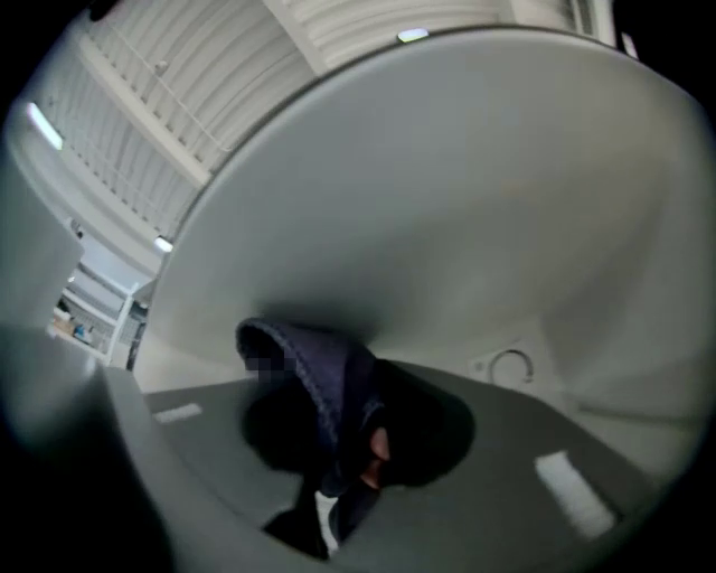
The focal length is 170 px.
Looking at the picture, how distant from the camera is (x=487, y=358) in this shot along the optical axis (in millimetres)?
126

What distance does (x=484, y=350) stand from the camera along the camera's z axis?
0.13 m

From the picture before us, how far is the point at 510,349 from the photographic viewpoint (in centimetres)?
11.7
